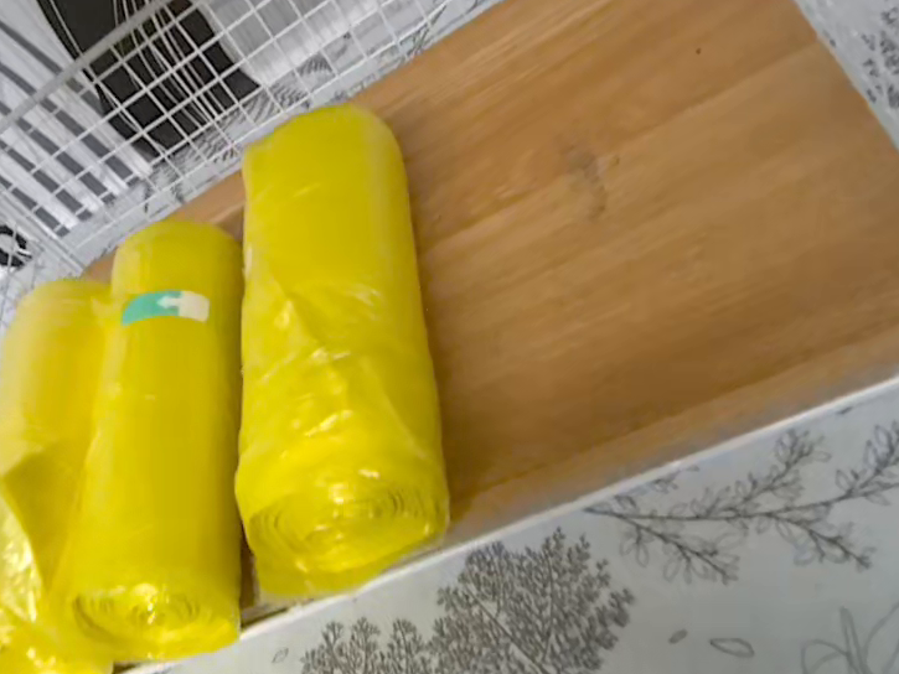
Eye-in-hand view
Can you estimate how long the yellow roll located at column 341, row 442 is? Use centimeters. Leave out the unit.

13.3

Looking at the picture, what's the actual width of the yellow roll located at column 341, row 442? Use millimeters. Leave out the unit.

49

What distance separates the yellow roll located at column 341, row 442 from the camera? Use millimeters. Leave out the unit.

196

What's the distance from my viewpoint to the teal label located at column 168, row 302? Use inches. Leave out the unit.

10.4

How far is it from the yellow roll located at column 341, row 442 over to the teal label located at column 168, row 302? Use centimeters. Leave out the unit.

9.6

